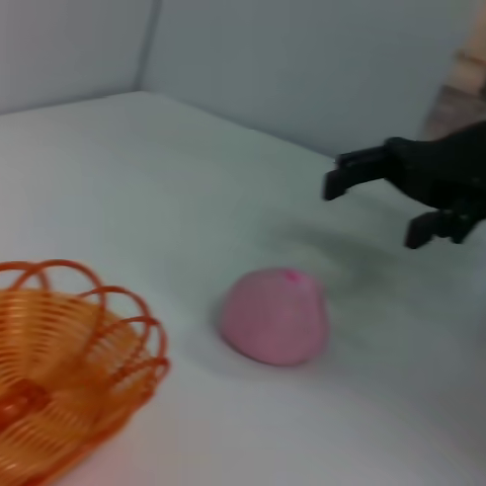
If the image centre were the origin and the x-axis pointed right, would the basket seen at (10, 376)'s x value be negative or positive?
Answer:
Negative.
Sliding the basket seen at (10, 376) straight sideways out of the frame, which way is the shorter trip, left or right?
Answer:
Left.
